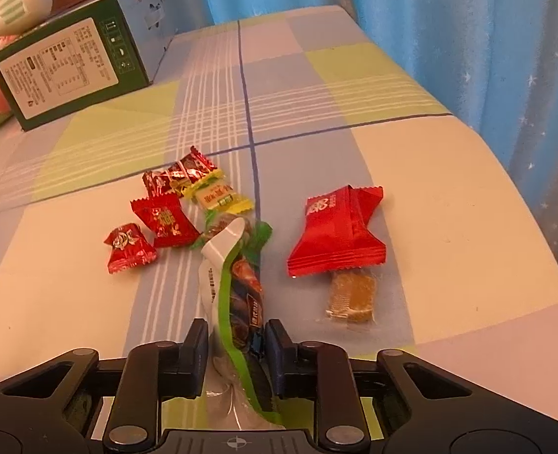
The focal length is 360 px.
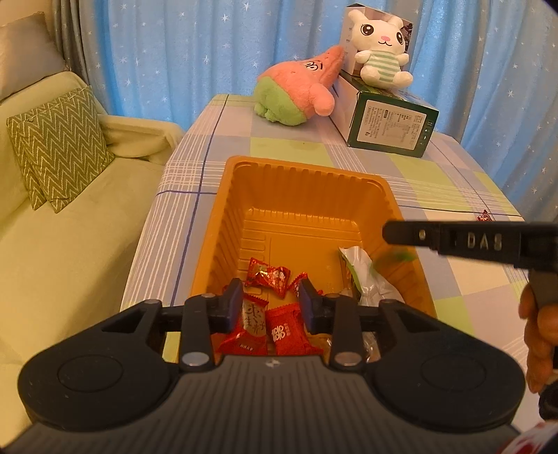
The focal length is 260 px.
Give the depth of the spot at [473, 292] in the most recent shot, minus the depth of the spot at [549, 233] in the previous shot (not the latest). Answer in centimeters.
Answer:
-57.5 centimeters
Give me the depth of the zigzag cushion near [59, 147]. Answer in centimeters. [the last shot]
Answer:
~67.8 centimeters
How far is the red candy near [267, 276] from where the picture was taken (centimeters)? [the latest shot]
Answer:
~26.2 centimeters
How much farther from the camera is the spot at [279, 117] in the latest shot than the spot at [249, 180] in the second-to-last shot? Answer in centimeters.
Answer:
27.4 centimeters
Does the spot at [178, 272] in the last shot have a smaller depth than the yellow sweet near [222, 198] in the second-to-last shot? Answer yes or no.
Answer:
No
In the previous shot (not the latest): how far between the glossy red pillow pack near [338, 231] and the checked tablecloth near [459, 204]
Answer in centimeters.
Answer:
~9.0 centimeters
